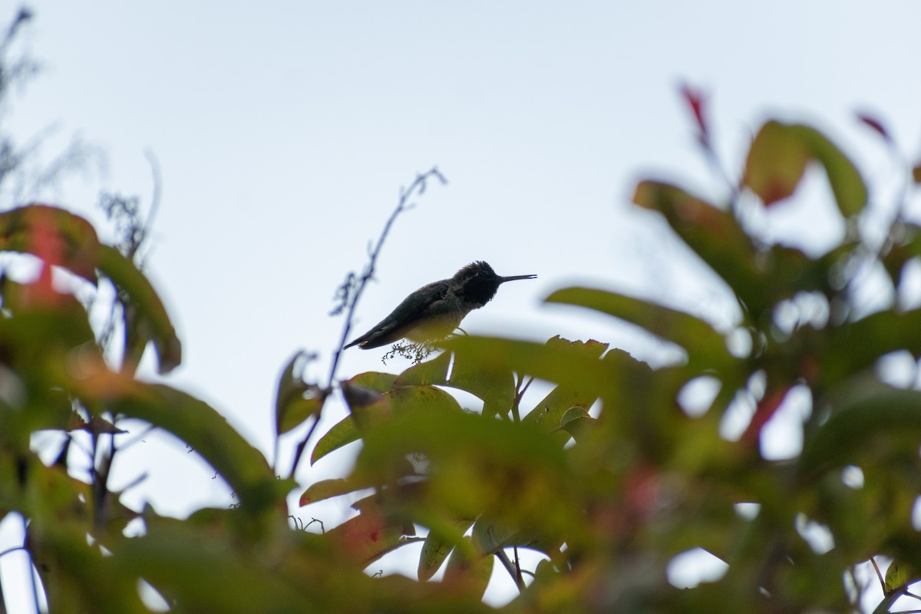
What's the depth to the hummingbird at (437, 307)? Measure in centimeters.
69.5 centimeters.
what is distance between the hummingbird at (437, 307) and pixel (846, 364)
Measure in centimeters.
43.9 centimeters.
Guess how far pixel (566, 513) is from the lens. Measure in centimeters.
26.2 centimeters.
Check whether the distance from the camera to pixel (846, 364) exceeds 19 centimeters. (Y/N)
Y.
